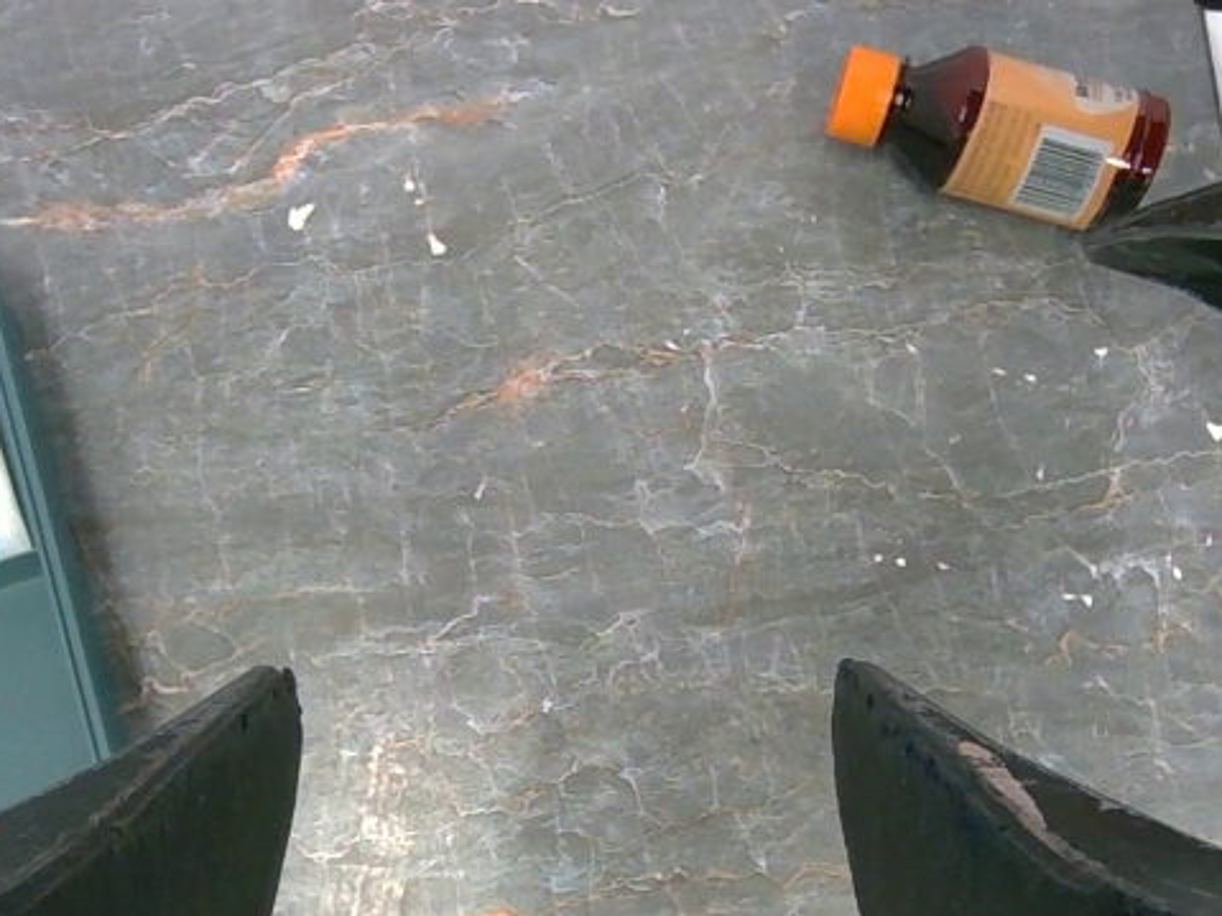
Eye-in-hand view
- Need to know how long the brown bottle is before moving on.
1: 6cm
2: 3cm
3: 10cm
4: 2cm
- 3
